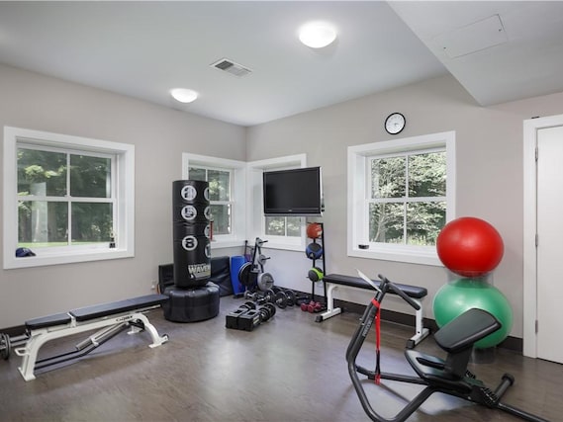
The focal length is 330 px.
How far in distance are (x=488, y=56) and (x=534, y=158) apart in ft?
4.40

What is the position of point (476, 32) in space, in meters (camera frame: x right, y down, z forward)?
(1.18, -1.08, 1.96)

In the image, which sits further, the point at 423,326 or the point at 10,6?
the point at 423,326

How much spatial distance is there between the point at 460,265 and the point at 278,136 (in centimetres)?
339

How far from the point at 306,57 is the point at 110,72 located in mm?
2132

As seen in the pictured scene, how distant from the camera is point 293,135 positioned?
5.10 m

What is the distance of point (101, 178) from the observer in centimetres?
431

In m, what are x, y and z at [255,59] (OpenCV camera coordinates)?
(-0.25, -1.49, 3.22)

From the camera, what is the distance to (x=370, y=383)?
2532mm

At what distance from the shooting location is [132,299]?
11.4 feet

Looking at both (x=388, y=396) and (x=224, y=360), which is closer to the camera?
(x=388, y=396)

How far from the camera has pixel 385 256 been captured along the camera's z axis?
4033mm

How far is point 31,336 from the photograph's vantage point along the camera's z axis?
2.76 metres

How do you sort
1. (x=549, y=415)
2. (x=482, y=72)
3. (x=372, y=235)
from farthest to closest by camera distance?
(x=372, y=235) → (x=482, y=72) → (x=549, y=415)

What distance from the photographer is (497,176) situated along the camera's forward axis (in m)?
3.26

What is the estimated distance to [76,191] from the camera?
4.07m

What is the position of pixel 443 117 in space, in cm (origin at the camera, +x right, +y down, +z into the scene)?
(179, -104, 359)

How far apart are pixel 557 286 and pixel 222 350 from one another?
3142mm

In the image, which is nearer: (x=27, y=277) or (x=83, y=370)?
(x=83, y=370)

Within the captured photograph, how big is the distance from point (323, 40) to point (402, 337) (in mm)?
3051

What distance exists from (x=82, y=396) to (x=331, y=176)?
11.8ft

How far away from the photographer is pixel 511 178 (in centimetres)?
318

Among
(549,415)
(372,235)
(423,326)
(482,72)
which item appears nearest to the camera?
(549,415)
